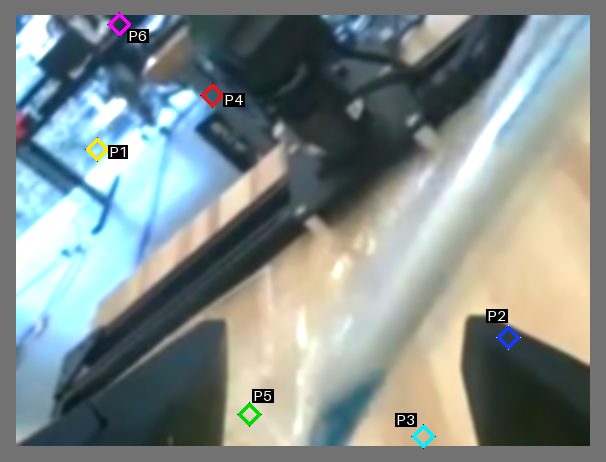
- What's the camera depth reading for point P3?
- around 0.32 m
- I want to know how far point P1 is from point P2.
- around 4.46 m
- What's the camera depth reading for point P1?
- around 4.29 m
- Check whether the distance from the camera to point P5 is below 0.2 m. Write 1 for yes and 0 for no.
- 0
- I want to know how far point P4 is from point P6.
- around 2.22 m
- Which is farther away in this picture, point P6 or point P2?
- point P6
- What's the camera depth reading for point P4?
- around 1.86 m
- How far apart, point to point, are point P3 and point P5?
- around 0.15 m
